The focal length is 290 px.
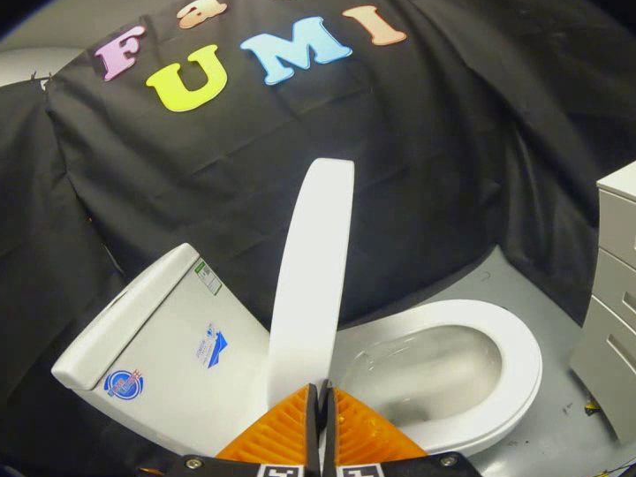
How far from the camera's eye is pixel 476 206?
43.59 inches

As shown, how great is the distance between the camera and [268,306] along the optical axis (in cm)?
113.9

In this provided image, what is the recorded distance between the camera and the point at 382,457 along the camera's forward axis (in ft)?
0.227

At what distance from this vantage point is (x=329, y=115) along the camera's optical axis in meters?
0.977

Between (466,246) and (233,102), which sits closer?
(233,102)

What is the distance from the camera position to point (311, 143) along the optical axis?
1000 millimetres

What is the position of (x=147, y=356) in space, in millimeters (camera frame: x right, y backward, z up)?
(-219, -290, -163)

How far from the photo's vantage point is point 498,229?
112.2 centimetres

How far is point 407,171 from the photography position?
1039mm

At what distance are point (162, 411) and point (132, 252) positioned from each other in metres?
0.927

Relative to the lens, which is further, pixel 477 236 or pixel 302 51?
pixel 477 236

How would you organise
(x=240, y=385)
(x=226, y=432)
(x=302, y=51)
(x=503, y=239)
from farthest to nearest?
1. (x=503, y=239)
2. (x=302, y=51)
3. (x=240, y=385)
4. (x=226, y=432)

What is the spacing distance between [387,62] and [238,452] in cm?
127.4

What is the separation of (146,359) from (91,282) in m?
0.822

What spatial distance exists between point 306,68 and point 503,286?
1180mm

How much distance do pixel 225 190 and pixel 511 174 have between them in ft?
3.664

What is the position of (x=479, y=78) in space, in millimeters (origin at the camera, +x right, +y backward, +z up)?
(597, -812, 730)

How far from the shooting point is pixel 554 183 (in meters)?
0.752

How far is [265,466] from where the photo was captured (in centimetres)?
6.0

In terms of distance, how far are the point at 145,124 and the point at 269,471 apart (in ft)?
4.175

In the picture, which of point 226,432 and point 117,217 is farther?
point 117,217

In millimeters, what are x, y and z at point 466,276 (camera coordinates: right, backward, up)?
(589, -1030, -158)

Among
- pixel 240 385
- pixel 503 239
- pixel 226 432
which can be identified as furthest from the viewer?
pixel 503 239
